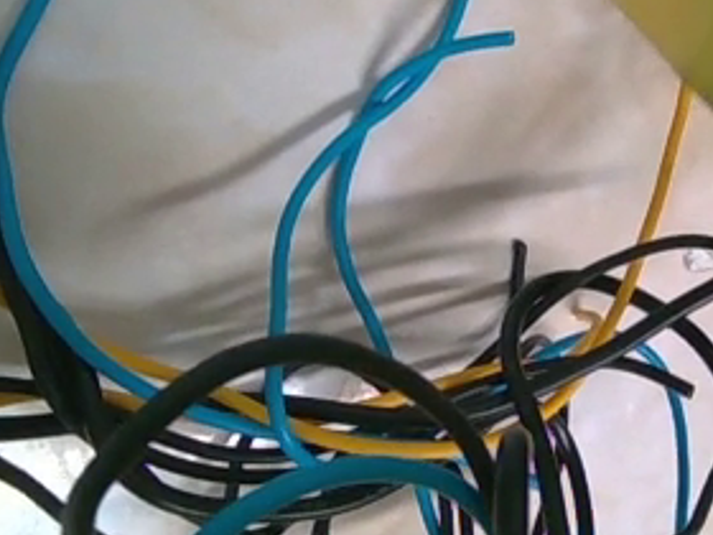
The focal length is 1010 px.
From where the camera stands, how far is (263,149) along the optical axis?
12.9cm

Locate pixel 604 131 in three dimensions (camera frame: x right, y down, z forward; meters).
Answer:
(0.040, -0.022, 0.157)

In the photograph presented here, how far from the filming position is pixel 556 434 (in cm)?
16.6

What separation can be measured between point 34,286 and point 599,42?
8.8 centimetres

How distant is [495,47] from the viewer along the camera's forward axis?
14.2cm

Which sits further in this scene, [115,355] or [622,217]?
[622,217]

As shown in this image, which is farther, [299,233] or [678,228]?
[678,228]

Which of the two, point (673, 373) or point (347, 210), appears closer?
point (347, 210)

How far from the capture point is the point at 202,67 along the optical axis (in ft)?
0.403

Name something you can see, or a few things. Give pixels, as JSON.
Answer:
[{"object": "black cable", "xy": [518, 492]}]

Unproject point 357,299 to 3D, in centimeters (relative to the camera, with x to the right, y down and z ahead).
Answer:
(0.1, 0.4, 14.0)

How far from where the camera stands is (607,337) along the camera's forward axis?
0.508 feet

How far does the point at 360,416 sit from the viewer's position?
14.0cm

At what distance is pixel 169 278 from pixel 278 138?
0.072 ft

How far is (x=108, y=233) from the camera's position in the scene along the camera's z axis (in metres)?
0.123

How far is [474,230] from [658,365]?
5.1cm

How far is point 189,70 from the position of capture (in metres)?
0.122
